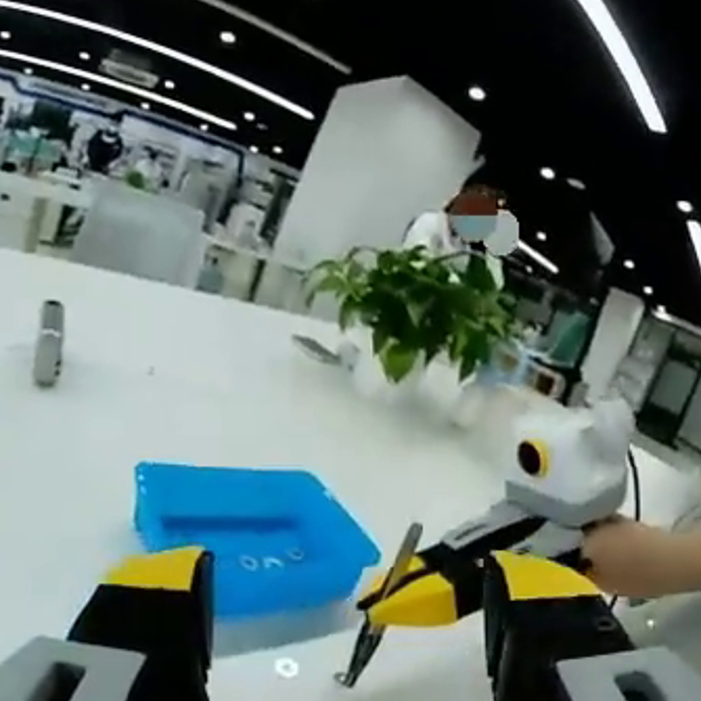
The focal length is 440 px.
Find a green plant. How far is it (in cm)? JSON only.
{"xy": [423, 304], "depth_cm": 73.6}
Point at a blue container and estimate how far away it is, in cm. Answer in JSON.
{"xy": [289, 549], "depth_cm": 35.0}
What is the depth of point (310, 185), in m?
3.621
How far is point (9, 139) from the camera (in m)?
3.503
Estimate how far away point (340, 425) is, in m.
0.669
